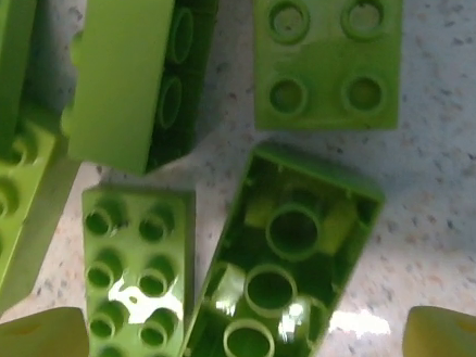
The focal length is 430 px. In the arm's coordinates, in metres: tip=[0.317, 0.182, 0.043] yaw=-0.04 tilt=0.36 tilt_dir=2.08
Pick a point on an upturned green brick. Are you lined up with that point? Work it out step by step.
Upturned green brick: pixel (275, 323)
Going straight down, the gripper lands at: (254, 302)
Error right in the image ≈ 0.004 m
Error up in the image ≈ -0.008 m
Image right, in the arm's axes = (cos(yaw), sin(yaw)) = (cos(-0.04), sin(-0.04)) = (0.999, -0.040)
Image up, in the arm's axes = (-sin(yaw), cos(yaw)) = (0.040, 0.999)
Move = error right * image right + error up * image up = 0.004 * (0.999, -0.040) + (-0.008) * (0.040, 0.999) = (0.004, -0.008) m
New position = tip + move = (0.317, 0.182) + (0.004, -0.008) = (0.321, 0.174) m
Distance to move = sqrt(0.004^2 + (-0.008)^2) = 0.009 m
Lined up (within 0.02 m)? 0.009 < 0.02, so yes
